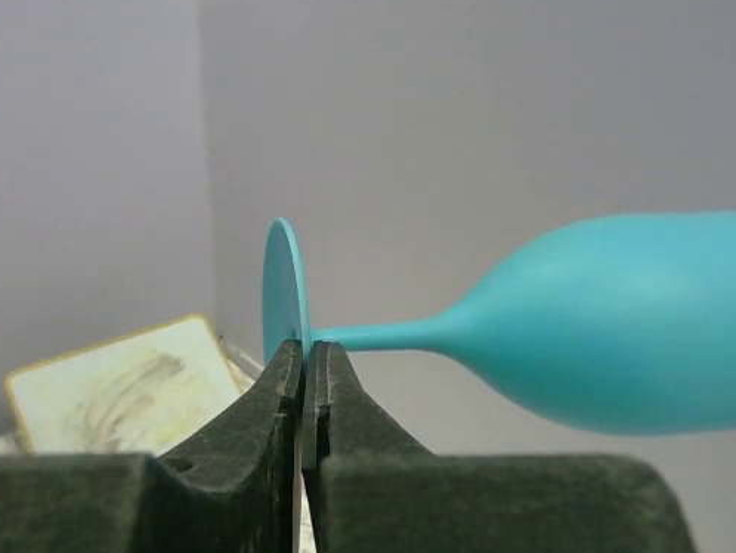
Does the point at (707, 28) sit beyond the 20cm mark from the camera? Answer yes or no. Yes.
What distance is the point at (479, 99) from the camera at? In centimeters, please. 58.7cm.
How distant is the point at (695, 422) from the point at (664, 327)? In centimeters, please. 3.6cm.
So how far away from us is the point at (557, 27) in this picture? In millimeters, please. 513mm.
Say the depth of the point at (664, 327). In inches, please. 6.8in.
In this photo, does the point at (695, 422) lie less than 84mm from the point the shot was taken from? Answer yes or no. No.
